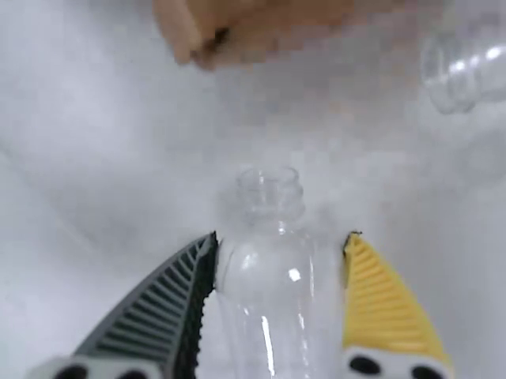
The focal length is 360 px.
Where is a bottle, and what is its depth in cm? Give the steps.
Position in the image: (464, 58)
Opposite edges: (463, 22), (463, 112)
Size in the image = 112 - 22 = 90 px
Real size ≈ 2.7 cm
Depth = focal length · real size / size in the image = 360 · 2.7 / 90 = 10.8 cm
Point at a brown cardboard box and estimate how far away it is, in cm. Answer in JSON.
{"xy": [213, 33], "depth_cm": 10.1}
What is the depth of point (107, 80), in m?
0.108
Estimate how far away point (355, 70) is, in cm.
10.7
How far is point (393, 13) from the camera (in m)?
0.100
